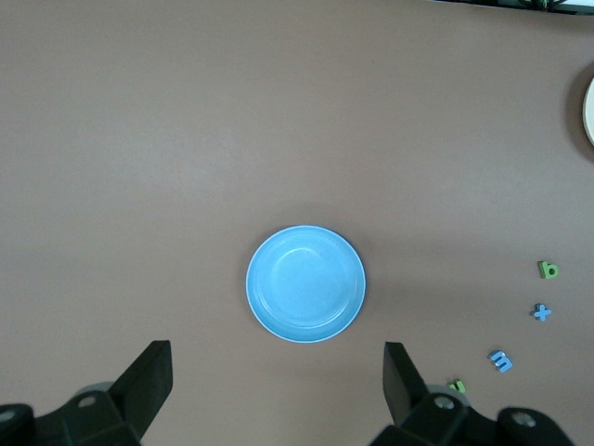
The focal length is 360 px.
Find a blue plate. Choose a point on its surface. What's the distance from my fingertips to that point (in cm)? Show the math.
Where the fingertips would meet: at (277, 363), depth ≈ 16.4 cm
Blue plate: at (306, 274), depth ≈ 61.9 cm
Ahead = object depth − fingertip depth = 61.9 − 16.4 = 45.5 cm
Right of the fingertips ≈ 2.2 cm
Down from the fingertips ≈ 1.9 cm
Distance = √(ahead² + right² + down²) = √(45.5² + 2.2² + 1.9²) = 45.6 cm
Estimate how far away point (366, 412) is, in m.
0.643
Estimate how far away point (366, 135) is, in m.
0.606
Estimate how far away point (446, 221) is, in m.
0.617
